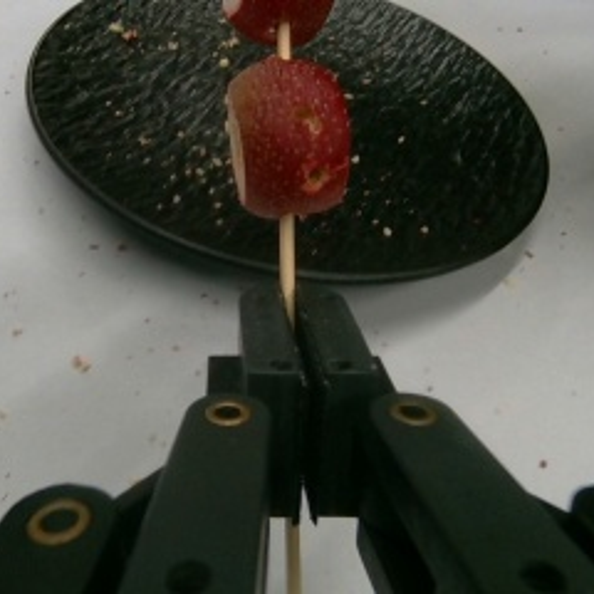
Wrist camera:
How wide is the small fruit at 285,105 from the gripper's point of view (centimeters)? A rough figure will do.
2 cm
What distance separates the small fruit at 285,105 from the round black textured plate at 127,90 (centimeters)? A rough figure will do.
15 cm
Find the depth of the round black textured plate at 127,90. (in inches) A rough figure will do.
9 in
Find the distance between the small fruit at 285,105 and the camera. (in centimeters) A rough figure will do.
9 cm
